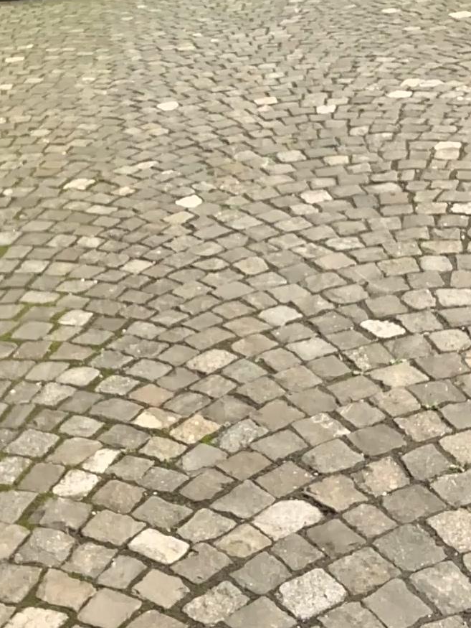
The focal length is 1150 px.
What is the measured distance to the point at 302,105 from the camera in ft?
14.8

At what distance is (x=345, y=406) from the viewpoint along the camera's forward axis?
2434mm

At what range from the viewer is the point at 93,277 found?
3.15 meters

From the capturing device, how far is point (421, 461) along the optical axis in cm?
223

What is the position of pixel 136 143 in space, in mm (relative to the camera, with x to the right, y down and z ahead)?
(-368, -633, 4229)

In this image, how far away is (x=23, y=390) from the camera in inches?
103

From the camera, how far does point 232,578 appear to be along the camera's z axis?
1.95 metres

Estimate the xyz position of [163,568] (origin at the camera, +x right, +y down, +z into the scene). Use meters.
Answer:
(-0.12, 0.43, 1.99)

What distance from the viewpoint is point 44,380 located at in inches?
104

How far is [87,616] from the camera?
1.89m

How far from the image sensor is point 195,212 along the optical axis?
11.6 feet
